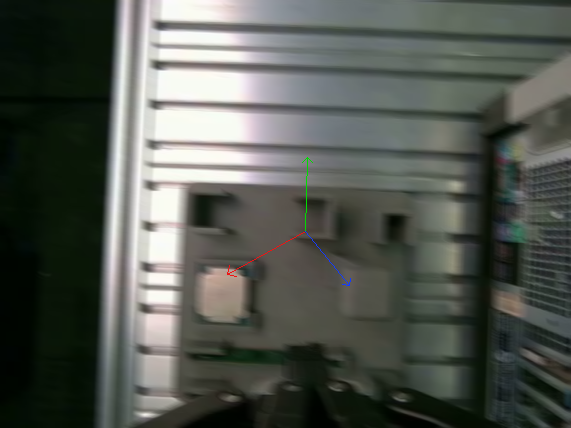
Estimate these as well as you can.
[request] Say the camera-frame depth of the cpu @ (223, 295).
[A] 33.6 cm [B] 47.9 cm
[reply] A
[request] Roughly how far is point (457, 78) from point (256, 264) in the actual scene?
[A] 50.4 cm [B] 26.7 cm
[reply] B
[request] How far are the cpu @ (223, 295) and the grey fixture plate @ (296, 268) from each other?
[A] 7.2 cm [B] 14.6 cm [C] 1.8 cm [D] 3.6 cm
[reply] A
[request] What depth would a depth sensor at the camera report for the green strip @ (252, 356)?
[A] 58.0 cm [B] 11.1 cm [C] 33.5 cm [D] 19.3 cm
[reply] C
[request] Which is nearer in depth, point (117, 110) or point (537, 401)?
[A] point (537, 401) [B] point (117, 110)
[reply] A
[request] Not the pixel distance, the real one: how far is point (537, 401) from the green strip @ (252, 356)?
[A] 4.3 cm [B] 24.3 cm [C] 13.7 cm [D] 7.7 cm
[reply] B
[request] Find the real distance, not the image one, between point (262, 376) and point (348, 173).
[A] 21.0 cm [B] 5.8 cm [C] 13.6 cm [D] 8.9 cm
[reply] A
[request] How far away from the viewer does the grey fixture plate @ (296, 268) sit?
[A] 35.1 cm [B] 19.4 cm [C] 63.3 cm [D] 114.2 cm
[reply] A
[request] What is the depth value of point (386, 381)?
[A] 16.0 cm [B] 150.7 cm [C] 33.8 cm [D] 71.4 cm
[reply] C
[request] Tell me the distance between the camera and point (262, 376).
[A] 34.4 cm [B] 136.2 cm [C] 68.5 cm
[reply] A
